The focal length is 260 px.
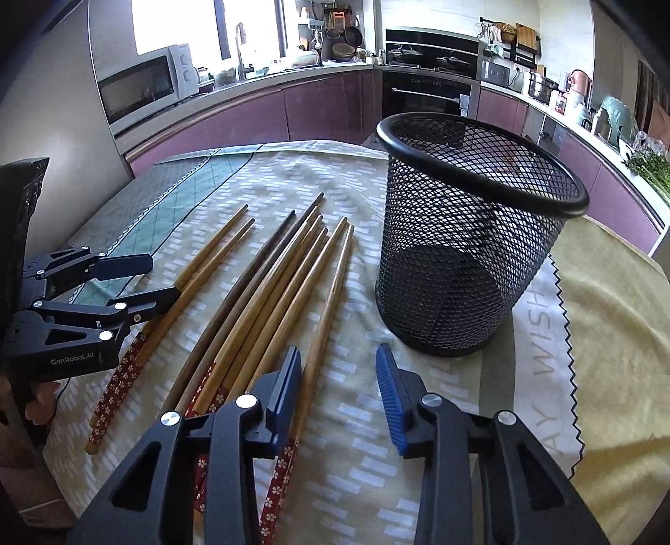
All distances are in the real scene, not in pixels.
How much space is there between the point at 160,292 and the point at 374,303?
0.139 meters

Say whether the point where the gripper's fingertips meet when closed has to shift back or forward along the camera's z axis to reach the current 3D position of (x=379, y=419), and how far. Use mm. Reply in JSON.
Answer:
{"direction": "back", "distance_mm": 22}

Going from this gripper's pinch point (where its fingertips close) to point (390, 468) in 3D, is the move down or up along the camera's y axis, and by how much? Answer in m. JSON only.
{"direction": "down", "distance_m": 0.042}

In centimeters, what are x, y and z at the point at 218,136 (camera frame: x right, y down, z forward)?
(-37.4, -48.7, 64.5)

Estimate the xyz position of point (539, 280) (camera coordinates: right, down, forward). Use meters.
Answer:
(0.152, -0.007, 0.149)

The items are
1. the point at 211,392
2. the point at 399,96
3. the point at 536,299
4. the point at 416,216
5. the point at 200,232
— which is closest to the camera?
the point at 416,216

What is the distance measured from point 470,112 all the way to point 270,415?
7.846 ft

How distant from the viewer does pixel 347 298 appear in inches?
5.96

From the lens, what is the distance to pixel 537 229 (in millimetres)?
60

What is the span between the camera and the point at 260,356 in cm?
12.9

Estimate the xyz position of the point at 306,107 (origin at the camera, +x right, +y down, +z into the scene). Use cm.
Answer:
(-15.3, -91.0, 103.6)

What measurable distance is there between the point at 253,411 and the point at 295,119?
1.255m

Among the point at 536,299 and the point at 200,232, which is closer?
the point at 536,299

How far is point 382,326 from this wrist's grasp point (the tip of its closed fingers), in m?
0.030

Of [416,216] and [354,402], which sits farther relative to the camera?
[354,402]

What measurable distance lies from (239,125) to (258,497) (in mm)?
957

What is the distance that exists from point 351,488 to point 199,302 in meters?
0.144

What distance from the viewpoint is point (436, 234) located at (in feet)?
0.262

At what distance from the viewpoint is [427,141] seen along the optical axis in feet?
0.349

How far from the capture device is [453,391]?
11.1 centimetres

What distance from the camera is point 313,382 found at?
120mm

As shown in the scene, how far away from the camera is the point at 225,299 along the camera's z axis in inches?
5.97

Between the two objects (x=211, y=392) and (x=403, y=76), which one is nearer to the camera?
(x=211, y=392)

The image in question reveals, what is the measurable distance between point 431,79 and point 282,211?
2236mm

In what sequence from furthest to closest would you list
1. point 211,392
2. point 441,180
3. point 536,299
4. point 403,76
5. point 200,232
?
point 403,76, point 200,232, point 536,299, point 211,392, point 441,180

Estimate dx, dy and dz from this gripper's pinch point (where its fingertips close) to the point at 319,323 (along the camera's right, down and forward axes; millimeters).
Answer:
(-11, -19, 12)

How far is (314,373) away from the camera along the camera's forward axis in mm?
122
